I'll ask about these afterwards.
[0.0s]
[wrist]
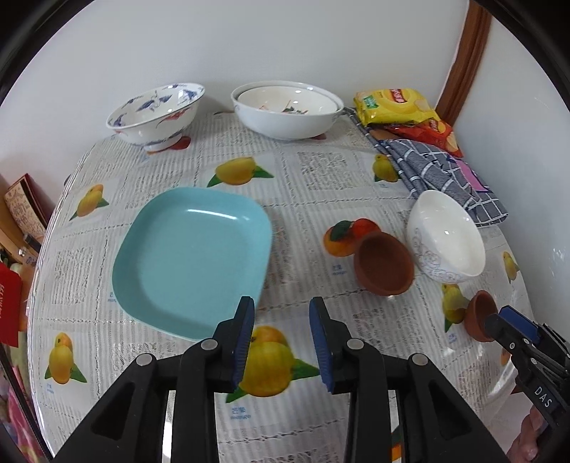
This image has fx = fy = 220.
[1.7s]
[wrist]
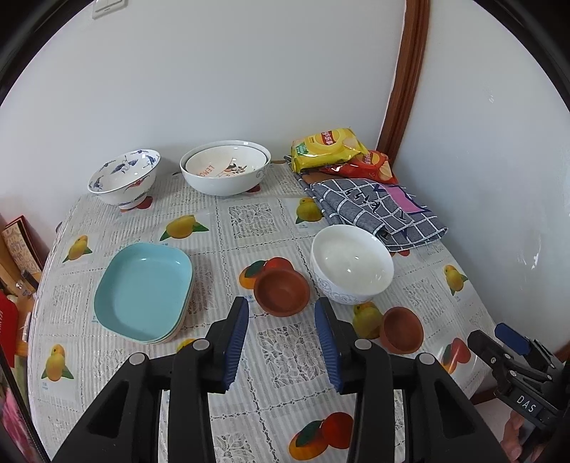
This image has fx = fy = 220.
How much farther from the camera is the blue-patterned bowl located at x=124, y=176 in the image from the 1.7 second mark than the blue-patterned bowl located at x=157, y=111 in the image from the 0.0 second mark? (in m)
0.093 metres
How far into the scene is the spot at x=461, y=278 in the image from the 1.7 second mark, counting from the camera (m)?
around 0.351 metres
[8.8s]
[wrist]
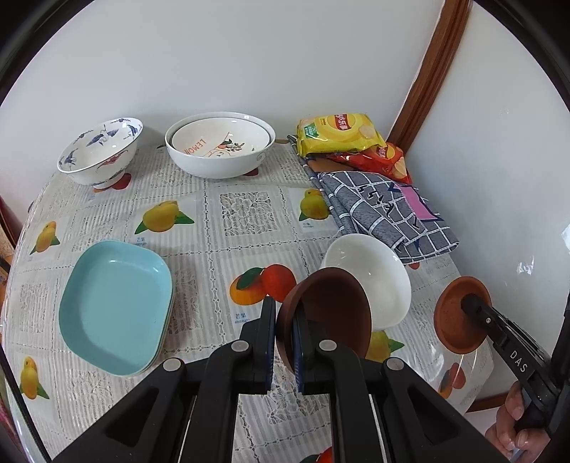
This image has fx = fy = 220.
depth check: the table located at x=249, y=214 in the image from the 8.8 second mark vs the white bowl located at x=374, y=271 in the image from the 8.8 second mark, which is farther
the table
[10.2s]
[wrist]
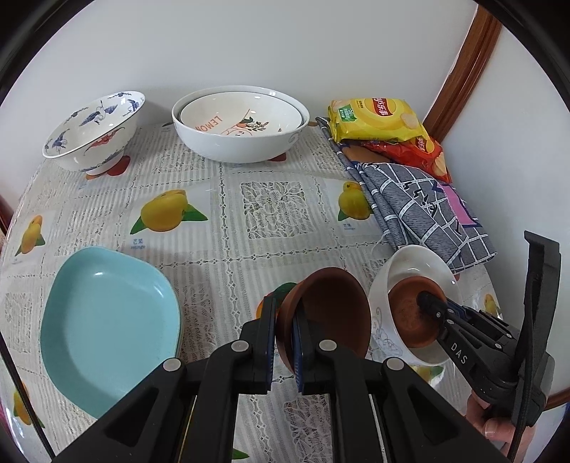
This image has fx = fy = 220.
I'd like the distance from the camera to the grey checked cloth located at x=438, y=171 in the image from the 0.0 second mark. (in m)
around 0.256 metres
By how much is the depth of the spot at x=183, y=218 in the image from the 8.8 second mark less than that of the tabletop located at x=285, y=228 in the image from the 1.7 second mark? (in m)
0.103 metres
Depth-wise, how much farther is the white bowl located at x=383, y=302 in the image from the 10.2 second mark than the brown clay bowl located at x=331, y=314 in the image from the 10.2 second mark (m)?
around 0.030 metres
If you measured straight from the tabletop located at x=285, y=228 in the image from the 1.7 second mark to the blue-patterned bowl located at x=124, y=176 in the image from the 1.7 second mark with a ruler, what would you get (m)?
around 0.417 metres
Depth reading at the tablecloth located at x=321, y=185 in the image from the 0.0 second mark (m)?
around 0.288 metres
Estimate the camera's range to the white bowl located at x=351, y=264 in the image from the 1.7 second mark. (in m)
around 0.324 metres
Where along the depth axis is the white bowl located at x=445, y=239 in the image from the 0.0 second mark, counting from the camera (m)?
around 0.236 metres
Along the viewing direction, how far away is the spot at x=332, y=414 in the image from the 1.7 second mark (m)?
around 0.197 metres
